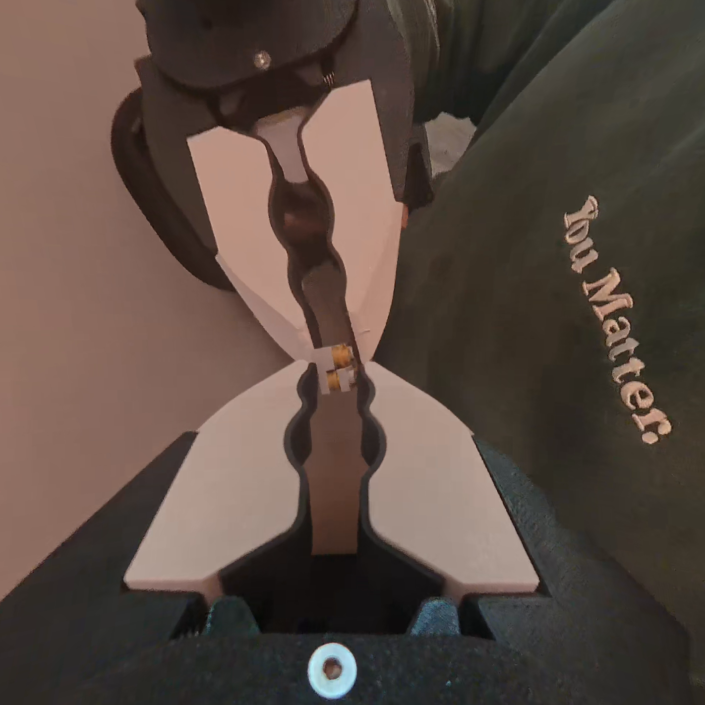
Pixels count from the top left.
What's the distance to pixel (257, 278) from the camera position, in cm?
Approx. 14.1 cm
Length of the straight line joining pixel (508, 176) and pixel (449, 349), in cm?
Approx. 10.3 cm
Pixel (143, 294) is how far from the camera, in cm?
Approx. 22.0 cm
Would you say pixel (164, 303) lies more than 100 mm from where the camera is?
Yes
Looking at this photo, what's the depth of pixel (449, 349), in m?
Approx. 0.254 m
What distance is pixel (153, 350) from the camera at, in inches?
Approx. 8.5 in
